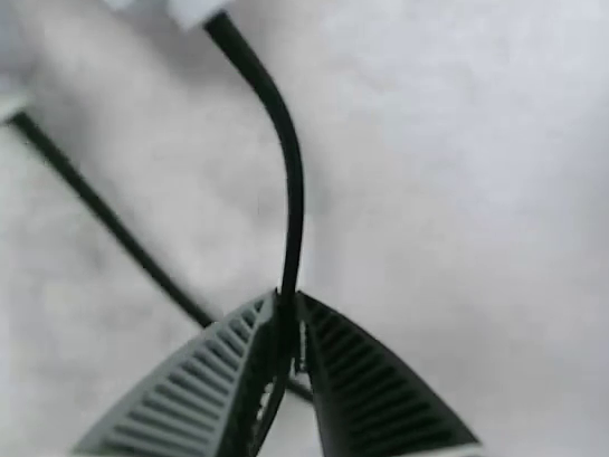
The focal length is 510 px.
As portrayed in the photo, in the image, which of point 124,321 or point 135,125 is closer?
point 135,125

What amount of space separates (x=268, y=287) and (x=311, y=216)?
24mm

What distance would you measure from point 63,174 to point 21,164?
0.033 ft

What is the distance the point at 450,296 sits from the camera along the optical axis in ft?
0.424

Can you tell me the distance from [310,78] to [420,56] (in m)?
0.023

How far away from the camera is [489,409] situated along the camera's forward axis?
0.147 metres

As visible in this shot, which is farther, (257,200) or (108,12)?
(257,200)

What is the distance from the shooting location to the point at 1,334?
0.453 ft

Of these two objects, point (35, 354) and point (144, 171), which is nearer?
point (144, 171)

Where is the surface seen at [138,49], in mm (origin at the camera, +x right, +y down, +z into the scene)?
(-33, -36, 100)

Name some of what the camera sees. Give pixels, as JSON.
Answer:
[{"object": "black cable", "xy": [288, 170]}]

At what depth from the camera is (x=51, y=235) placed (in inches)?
4.82

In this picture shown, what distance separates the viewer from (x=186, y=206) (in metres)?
0.119

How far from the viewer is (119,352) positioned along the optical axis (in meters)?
0.139

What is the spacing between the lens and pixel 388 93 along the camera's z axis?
105 mm

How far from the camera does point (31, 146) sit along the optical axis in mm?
110

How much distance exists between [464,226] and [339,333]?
0.039 metres

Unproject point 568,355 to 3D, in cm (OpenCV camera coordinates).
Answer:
(7.0, 3.4, 13.8)
